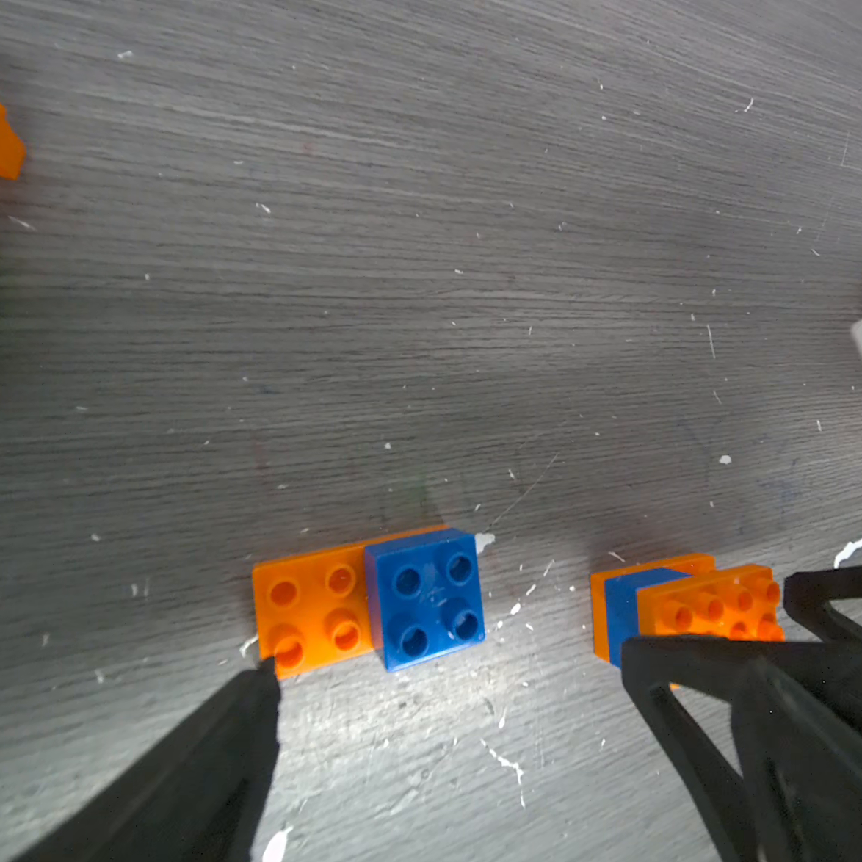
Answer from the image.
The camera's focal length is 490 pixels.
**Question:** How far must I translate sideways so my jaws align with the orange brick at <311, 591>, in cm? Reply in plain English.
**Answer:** About 5.5 cm to the left, I think.

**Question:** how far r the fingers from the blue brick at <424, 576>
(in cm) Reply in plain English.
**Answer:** Looks like 5.2 cm.

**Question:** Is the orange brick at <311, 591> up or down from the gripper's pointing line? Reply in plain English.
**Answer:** Move the gripper down.

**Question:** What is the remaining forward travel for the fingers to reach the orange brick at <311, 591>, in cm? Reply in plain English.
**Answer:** 4.9 cm along the approach axis.

